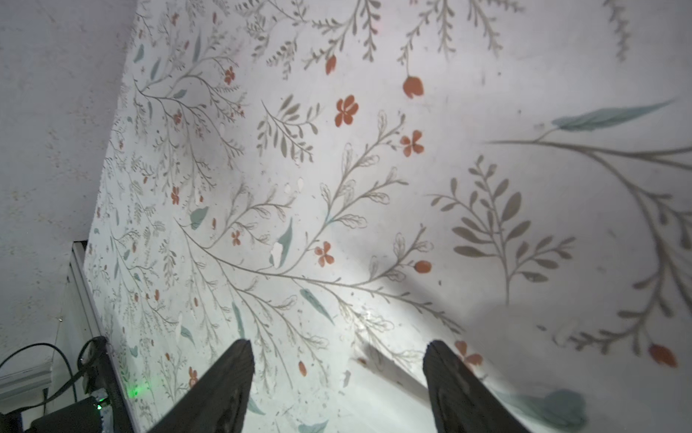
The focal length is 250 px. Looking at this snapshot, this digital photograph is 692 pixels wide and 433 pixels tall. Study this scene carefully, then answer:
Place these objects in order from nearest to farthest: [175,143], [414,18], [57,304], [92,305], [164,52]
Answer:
1. [414,18]
2. [175,143]
3. [164,52]
4. [92,305]
5. [57,304]

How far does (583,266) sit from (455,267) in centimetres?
4.2

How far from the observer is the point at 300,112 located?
0.534 ft

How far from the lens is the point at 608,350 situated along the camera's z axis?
8.8 centimetres

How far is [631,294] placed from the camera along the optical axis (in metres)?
0.085

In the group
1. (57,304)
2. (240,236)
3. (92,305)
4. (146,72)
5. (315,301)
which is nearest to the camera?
(315,301)

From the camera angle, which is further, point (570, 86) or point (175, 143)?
point (175, 143)

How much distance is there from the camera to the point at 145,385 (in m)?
0.275

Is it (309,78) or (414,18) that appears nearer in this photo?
(414,18)

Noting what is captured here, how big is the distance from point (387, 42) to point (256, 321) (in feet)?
0.610

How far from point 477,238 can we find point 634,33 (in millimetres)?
81

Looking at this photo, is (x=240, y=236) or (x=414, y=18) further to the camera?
(x=240, y=236)

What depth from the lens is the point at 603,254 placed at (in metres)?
0.088

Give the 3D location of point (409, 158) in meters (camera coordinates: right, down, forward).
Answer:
(0.031, -0.027, 0.124)

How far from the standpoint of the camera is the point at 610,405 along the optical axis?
0.286 ft

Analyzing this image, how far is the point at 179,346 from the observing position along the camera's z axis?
23.8cm

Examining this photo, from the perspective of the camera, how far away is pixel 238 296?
0.192 m

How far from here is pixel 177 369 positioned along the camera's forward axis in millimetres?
238

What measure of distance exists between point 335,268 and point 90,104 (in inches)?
20.29

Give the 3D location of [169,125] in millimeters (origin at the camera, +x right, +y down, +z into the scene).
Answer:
(-191, -92, 262)

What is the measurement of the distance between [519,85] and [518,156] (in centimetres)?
2.7

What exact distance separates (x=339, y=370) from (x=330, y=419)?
0.093 feet

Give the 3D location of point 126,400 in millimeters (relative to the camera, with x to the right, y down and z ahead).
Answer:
(-267, 209, 300)
